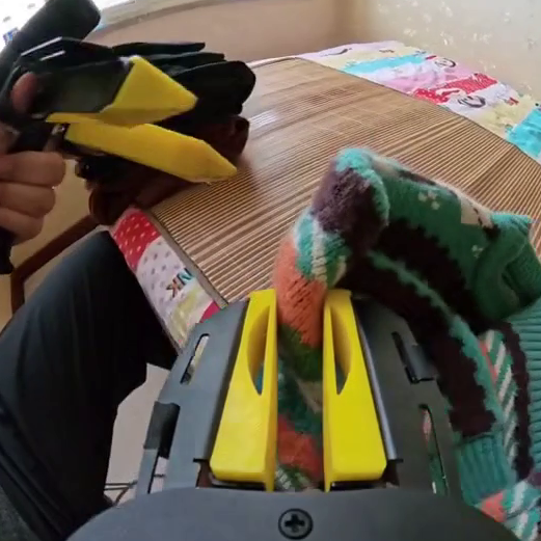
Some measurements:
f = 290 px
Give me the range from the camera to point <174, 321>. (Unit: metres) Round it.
It's roughly 0.37 metres from the lens.
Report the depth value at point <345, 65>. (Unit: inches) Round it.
Close to 38 inches.
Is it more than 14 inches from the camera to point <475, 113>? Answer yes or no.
yes
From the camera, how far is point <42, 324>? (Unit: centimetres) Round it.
Roughly 33 centimetres.
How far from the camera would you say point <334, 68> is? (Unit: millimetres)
It's about 936 millimetres away.
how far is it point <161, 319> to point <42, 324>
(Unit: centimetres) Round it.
Just about 17 centimetres.
